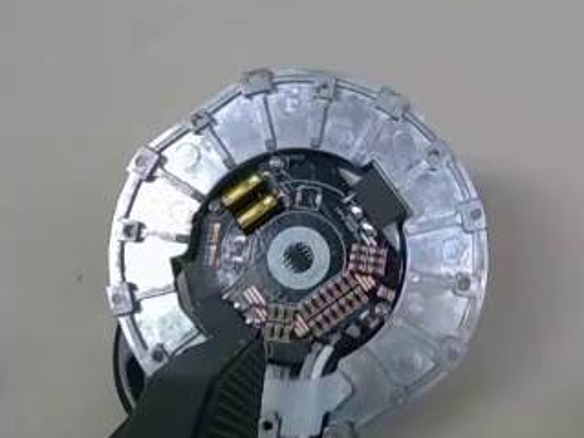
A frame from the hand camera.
the surface at column 180, row 281 depth (cm):
17.1
distance the surface at column 313, row 281 to the surface at column 288, row 394 (cm):
2.7
the surface at column 385, row 162 camera depth (cm):
16.5
farther target (the surface at column 237, row 385, the surface at column 167, row 332):
surface at column 167, row 332
the surface at column 313, row 281 z-depth (cm):
17.0
